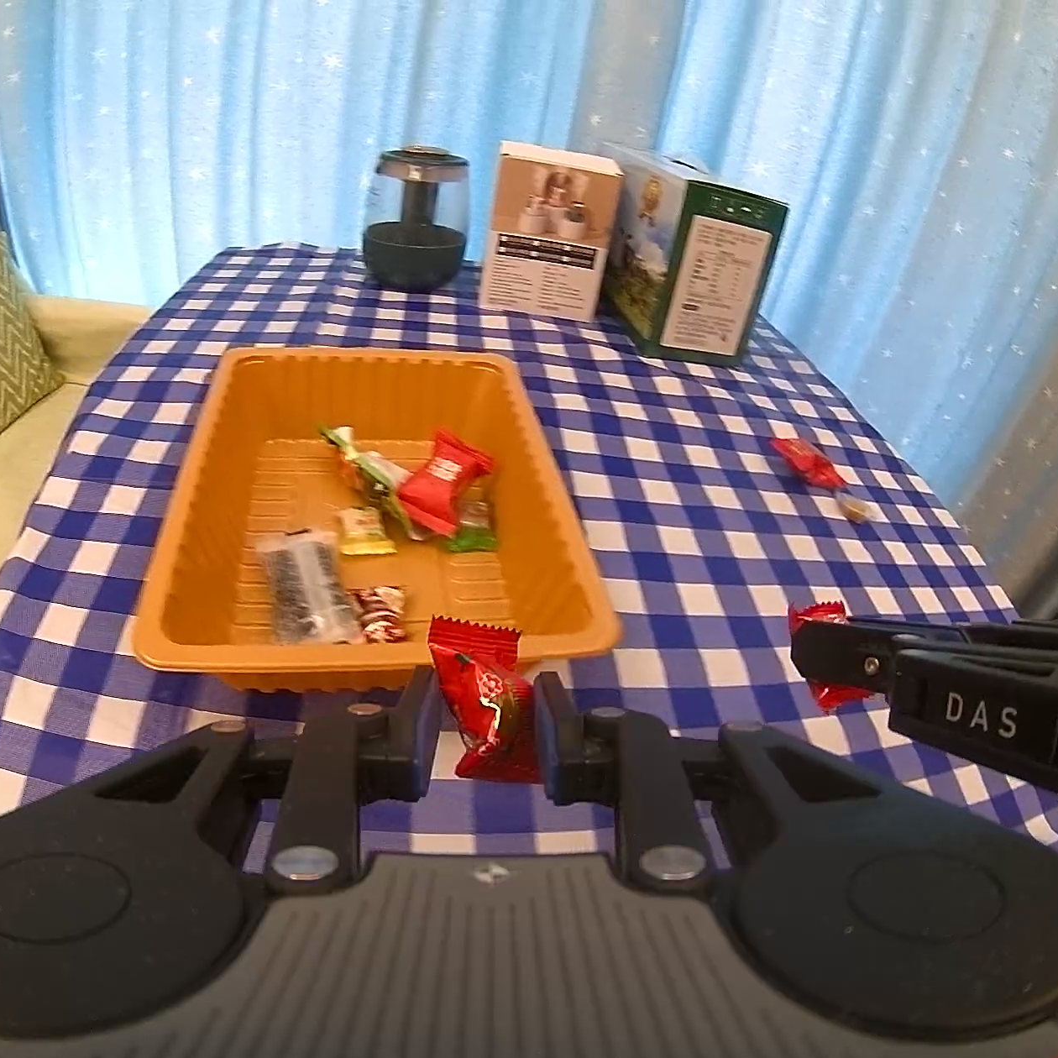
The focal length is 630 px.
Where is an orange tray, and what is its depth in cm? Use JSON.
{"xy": [261, 471], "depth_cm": 41.8}
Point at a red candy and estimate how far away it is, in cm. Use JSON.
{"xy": [433, 487], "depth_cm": 38.3}
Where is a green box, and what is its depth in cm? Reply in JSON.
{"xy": [695, 244], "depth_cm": 56.2}
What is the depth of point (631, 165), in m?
0.627
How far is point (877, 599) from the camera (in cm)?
41.5
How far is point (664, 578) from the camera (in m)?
0.403
